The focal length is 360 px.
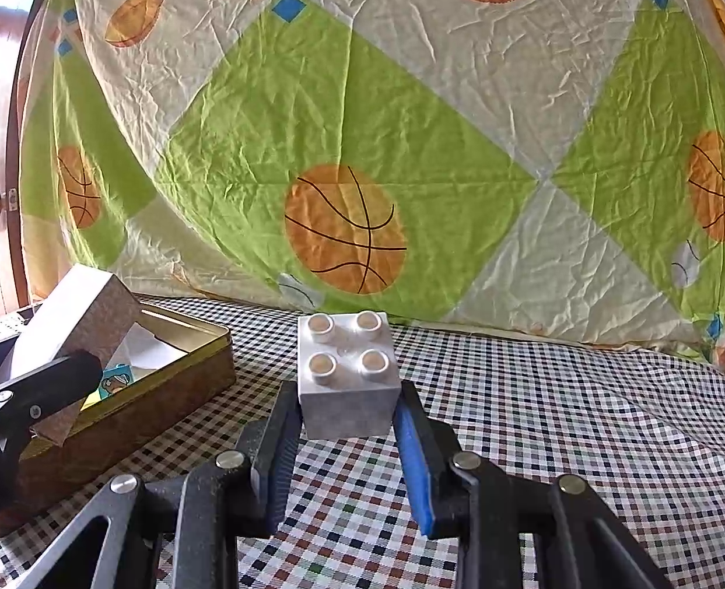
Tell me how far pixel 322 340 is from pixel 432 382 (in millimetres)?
257

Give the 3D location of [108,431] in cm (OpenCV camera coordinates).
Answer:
(-17.4, 9.5, 18.8)

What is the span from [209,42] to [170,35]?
0.288 ft

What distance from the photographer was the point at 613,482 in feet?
0.636

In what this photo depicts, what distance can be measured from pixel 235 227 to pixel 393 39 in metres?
0.320

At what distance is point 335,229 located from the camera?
430 mm

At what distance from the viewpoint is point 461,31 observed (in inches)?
13.20

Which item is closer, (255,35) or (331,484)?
(331,484)

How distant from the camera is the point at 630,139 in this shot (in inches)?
12.86

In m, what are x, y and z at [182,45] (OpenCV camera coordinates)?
(-0.259, -0.371, 0.385)

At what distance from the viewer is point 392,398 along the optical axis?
106 mm

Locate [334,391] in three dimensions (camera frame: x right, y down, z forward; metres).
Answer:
(-0.008, 0.028, 0.101)

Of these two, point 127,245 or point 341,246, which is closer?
point 341,246

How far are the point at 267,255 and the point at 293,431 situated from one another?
1.285 ft

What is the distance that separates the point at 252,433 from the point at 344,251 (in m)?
0.358

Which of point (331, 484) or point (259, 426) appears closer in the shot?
point (259, 426)

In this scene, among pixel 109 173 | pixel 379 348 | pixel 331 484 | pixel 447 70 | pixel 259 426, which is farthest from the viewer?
pixel 109 173

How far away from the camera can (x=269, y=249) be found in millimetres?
457

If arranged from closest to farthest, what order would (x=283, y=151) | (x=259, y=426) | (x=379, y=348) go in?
(x=259, y=426)
(x=379, y=348)
(x=283, y=151)

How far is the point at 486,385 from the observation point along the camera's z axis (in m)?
0.339

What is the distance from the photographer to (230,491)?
0.067 metres

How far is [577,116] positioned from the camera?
33.7 centimetres

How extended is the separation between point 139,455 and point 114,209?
46.6cm
